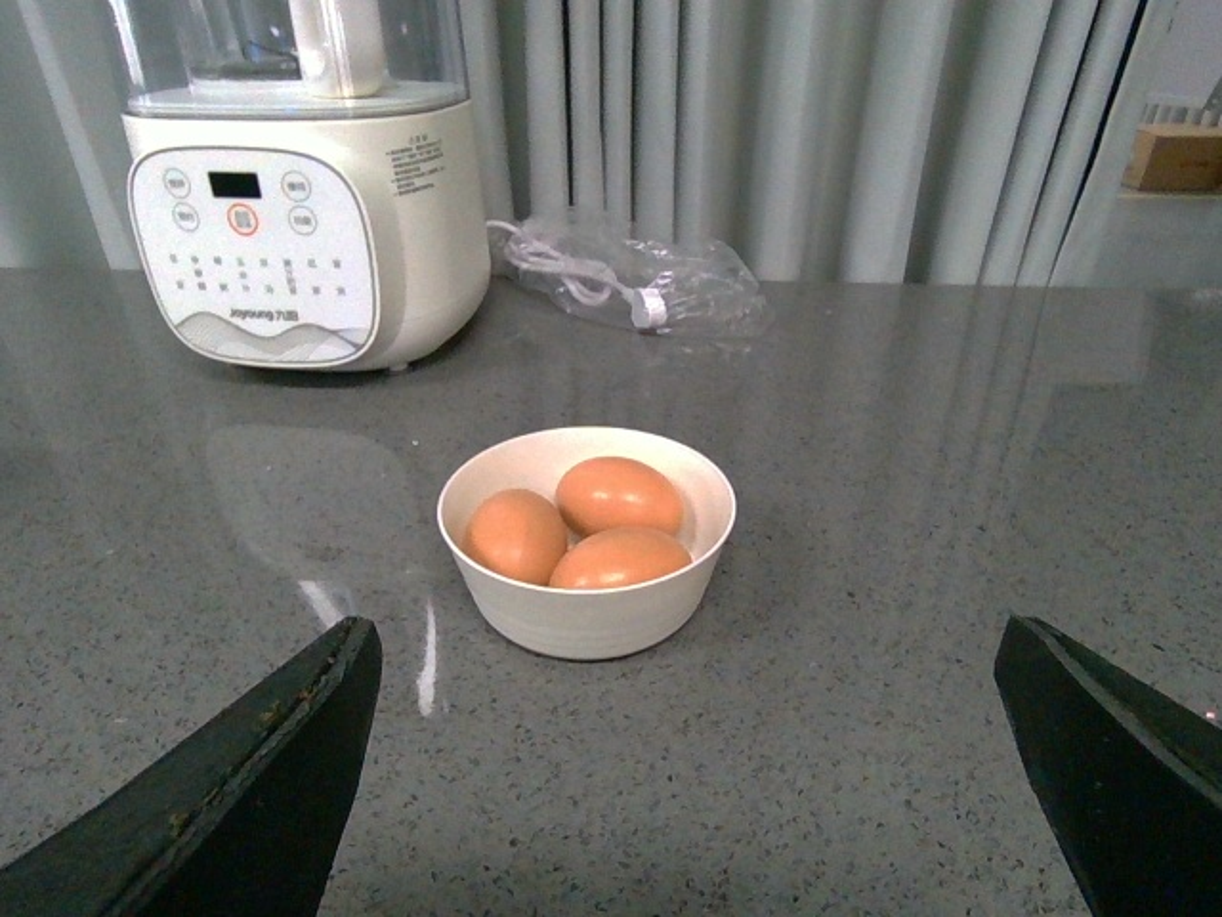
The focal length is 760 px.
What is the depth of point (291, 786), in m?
0.079
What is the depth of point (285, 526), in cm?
36.5
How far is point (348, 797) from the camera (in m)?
0.092
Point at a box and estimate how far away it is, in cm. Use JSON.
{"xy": [1156, 167], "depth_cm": 69.3}
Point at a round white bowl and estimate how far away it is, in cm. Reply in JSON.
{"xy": [554, 621], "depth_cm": 27.2}
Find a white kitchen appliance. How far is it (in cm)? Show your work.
Position in the image: (302, 182)
Edge pixels: (128, 194), (476, 164)
Size in pixels = √((476 - 128)² + (194 - 164)²) = 349 px
Actual size ≈ 21.0 cm
Depth = focal length × actual size / size in pixels = 760 × 21.0 / 349 = 45.7 cm
